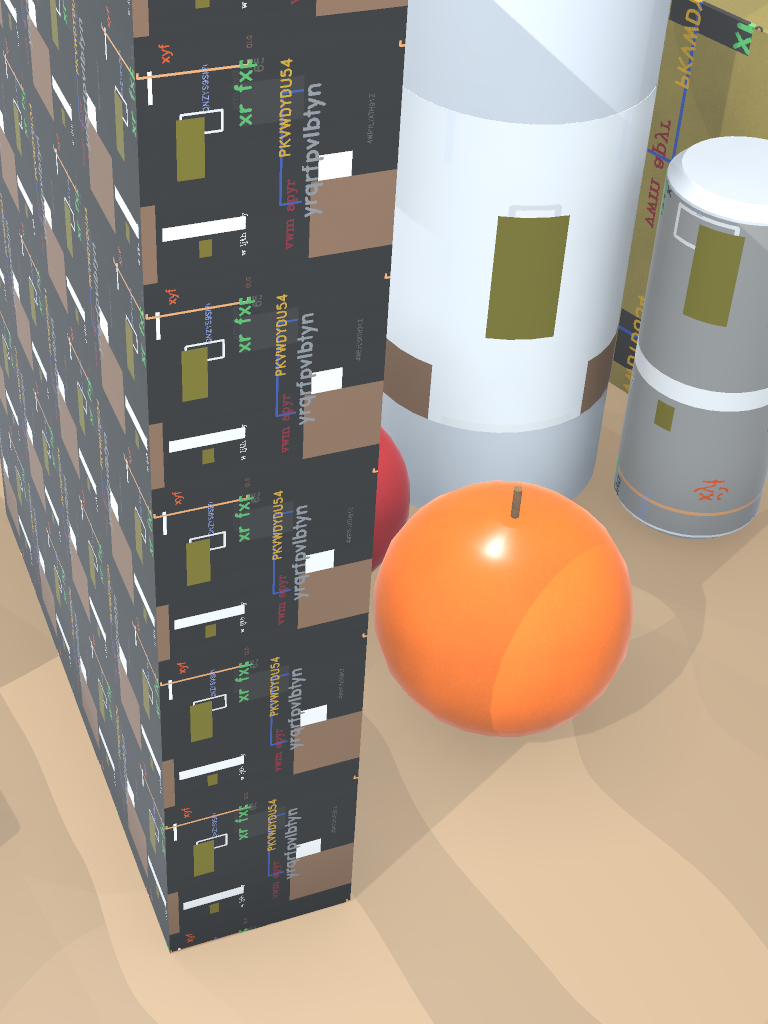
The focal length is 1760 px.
> camera to the can at 702,349 distance pls
Measure in metres. Roughly is fine. Just the number.
0.57
> Please tell me the depth of point 711,98 as seen from the camera. Measure in metres. Roughly is fine. Just the number.
0.60
> I'm trying to figure out if point 314,840 or point 479,267 is closer to the camera. Which?
point 314,840
> Which object lies further away from the lens, point 149,299 or point 248,630?
point 248,630
> Quick one: depth of point 119,90? Measure in metres. Roughly is fine. Just the number.
0.33
